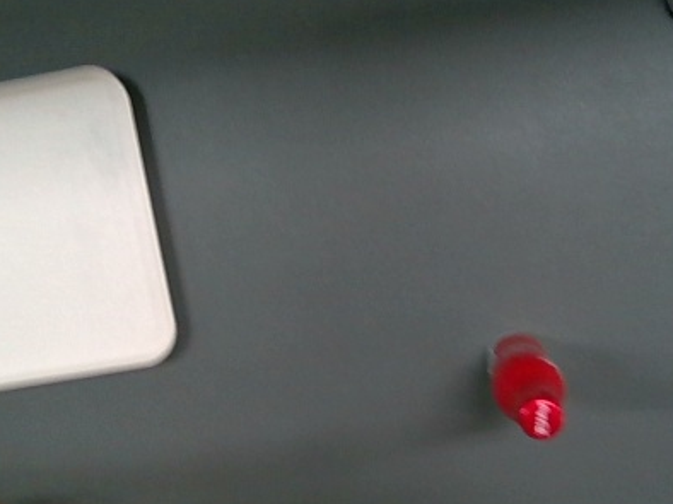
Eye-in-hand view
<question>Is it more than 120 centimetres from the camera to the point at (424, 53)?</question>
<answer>no</answer>
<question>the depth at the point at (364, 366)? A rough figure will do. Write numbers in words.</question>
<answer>sixty centimetres</answer>
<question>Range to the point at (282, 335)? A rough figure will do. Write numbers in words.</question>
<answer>sixty-one centimetres</answer>
